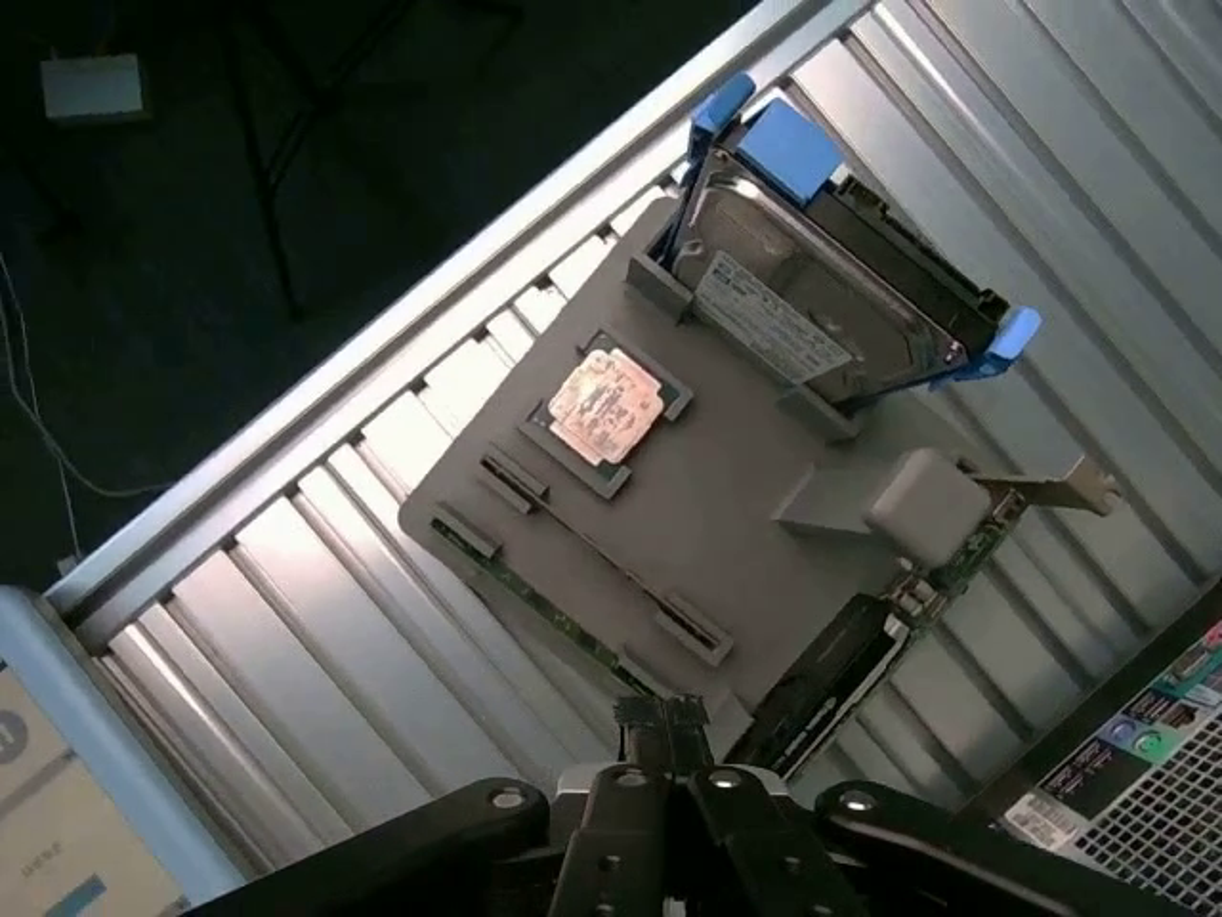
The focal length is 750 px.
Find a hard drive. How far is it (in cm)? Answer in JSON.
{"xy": [829, 291], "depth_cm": 23.6}
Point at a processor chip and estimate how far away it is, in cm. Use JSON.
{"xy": [604, 409], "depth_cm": 34.9}
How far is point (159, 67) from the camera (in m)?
1.209
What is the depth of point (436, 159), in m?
1.198
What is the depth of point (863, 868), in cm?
9.4
